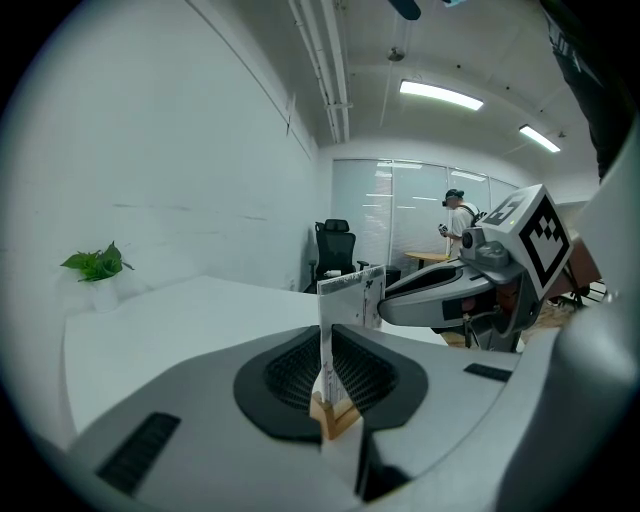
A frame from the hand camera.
Depth reading at point (240, 158)?
73.8 cm

Point (283, 326) further away than point (389, 158)? Reply YES or NO.
NO

Depth reading at point (261, 220)?
103.9 cm

Please tell me whether point (372, 315) or point (371, 203) is farther from the camera.
point (371, 203)

